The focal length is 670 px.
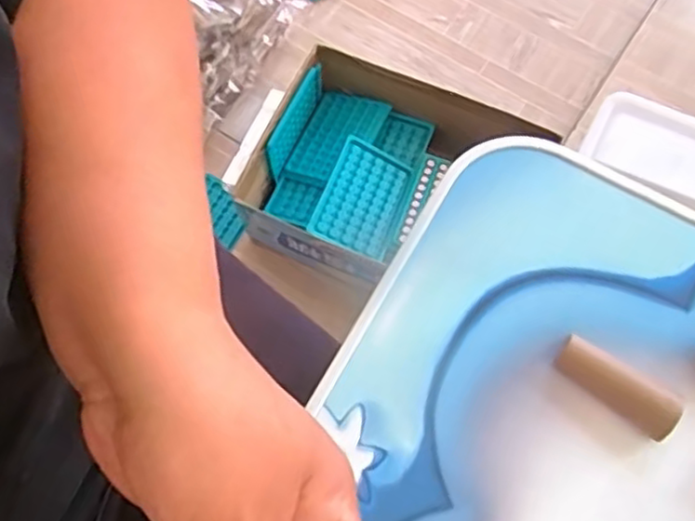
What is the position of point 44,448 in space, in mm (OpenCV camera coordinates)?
(-122, 76, 272)

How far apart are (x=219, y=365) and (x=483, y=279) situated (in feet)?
0.438

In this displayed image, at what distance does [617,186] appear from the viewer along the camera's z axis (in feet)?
0.980

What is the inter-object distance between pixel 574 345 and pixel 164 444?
0.543 feet

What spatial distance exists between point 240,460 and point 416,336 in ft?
0.366

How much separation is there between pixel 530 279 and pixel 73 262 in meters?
0.182

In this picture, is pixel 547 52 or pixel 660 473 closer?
pixel 660 473

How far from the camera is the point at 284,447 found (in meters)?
0.206

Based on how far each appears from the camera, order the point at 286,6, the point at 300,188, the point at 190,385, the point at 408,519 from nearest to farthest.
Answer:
the point at 190,385 → the point at 408,519 → the point at 300,188 → the point at 286,6

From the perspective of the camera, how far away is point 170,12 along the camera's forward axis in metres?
0.259

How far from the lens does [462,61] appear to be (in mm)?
946

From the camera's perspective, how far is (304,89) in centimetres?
80.1

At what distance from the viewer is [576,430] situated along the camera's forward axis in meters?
0.268

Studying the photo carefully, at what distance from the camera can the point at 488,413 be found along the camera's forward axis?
0.892 feet

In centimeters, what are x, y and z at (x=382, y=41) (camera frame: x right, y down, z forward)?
(5.0, -31.1, 95.3)

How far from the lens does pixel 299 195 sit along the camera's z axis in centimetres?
81.2

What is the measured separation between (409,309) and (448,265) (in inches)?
1.05

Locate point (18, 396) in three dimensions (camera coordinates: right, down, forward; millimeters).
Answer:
(-122, 51, 251)

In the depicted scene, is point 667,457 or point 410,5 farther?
point 410,5

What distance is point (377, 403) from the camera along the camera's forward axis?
272 millimetres

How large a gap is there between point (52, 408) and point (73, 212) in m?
0.097

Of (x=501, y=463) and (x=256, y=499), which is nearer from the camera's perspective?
(x=256, y=499)

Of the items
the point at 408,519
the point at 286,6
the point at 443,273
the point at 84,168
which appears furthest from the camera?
the point at 286,6
